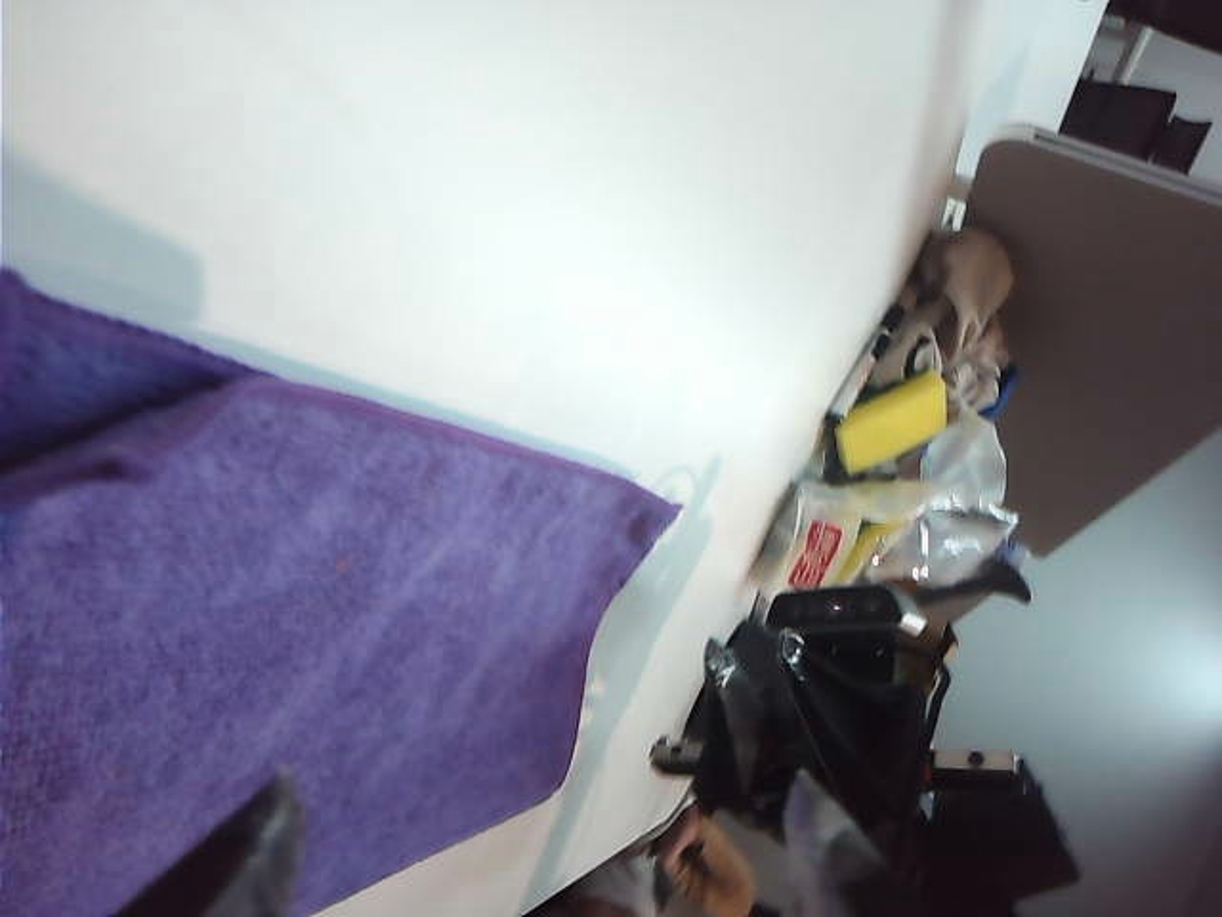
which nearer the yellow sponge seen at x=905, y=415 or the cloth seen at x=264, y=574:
cloth
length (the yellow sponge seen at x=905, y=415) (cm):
11.0
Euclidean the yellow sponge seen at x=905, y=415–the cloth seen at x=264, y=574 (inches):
28.2
